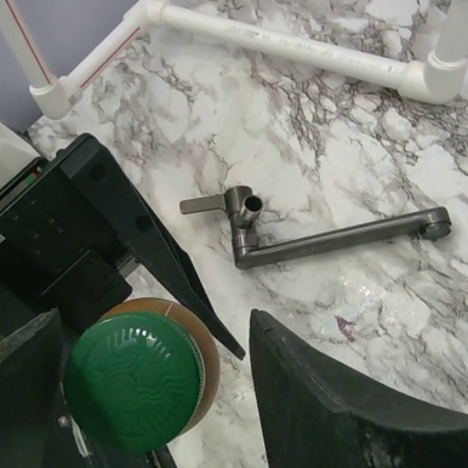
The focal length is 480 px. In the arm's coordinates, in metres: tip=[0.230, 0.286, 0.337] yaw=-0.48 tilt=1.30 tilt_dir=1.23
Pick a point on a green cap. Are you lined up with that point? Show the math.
Green cap: pixel (135, 367)
Going straight down, the gripper lands at: (153, 321)
Gap right in the image ≈ 0.000 m
Gap up in the image ≈ -0.016 m
Image right, in the arm's axes = (cos(yaw), sin(yaw)) = (cos(-0.48), sin(-0.48)) = (0.887, -0.462)
Image up, in the arm's axes = (-sin(yaw), cos(yaw)) = (0.462, 0.887)
Move = gap right × image right + gap up × image up = 0.000 × (0.887, -0.462) + (-0.016) × (0.462, 0.887) = (-0.007, -0.014) m
Goal = tip + move = (0.230, 0.286) + (-0.007, -0.014) = (0.223, 0.272) m
Length of the move = √((-0.007)² + (-0.014)²) = 0.016 m
Lined up (within 0.02 m)? 0.016 < 0.02, so yes
